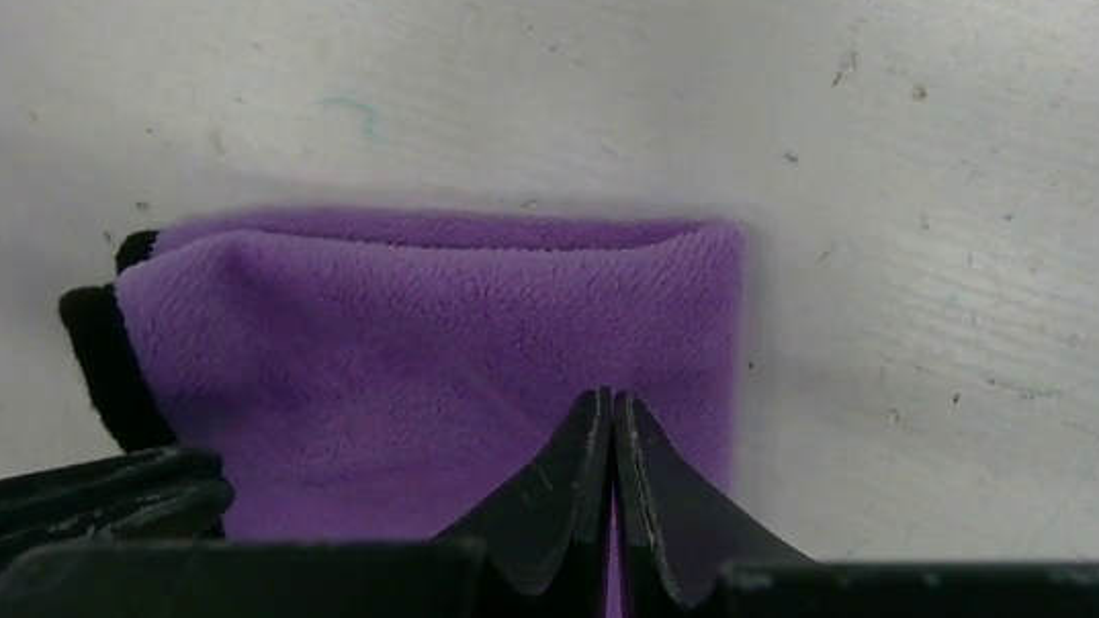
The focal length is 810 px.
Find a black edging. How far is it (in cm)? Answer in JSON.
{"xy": [91, 312], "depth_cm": 16.6}
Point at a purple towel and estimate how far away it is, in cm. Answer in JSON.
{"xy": [371, 361], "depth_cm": 18.2}
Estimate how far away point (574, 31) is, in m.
0.164
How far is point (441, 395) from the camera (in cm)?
18.5
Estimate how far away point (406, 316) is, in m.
0.176
